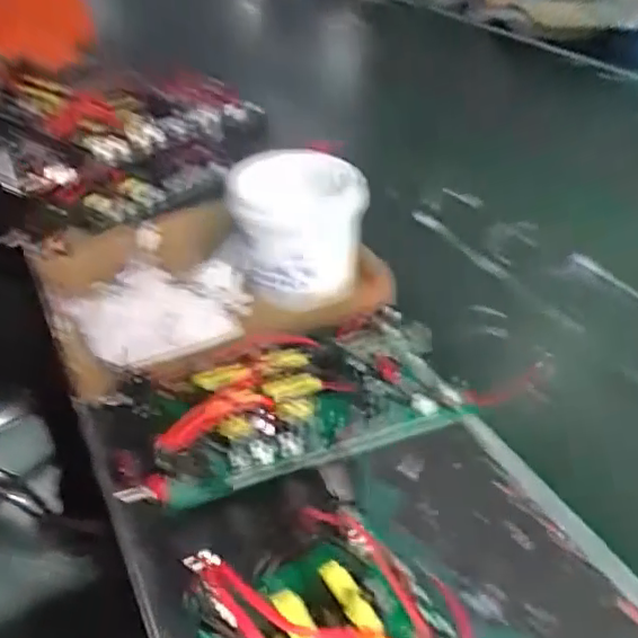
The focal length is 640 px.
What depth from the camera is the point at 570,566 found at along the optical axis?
42.5 cm

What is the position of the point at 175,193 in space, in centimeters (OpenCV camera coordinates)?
(-16.7, -14.6, 74.3)

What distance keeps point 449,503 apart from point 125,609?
918 mm

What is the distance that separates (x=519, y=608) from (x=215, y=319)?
369mm

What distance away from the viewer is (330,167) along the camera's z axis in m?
0.62

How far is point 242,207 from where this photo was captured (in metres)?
0.58

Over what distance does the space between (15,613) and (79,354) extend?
835 mm

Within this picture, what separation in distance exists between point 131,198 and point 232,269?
168mm

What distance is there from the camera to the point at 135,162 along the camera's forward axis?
702mm

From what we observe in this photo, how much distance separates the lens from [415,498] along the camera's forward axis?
0.47 meters

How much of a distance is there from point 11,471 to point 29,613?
27.1cm

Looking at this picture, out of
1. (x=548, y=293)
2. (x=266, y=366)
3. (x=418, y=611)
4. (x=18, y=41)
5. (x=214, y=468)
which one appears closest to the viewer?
(x=418, y=611)

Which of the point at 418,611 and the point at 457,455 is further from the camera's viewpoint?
the point at 457,455

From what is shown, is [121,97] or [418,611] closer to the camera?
[418,611]

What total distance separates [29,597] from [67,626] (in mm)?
95

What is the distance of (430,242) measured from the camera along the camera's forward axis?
2.234 ft

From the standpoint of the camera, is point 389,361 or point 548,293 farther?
point 548,293

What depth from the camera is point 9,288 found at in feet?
3.56

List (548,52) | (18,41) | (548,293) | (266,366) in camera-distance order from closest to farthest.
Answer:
(266,366), (548,293), (18,41), (548,52)

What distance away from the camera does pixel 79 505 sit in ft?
4.16

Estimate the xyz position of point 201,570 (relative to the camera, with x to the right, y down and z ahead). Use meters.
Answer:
(-0.070, 0.150, 0.379)

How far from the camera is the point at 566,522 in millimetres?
453

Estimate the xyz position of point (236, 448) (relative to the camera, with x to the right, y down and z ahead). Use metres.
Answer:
(-0.063, 0.098, 0.483)
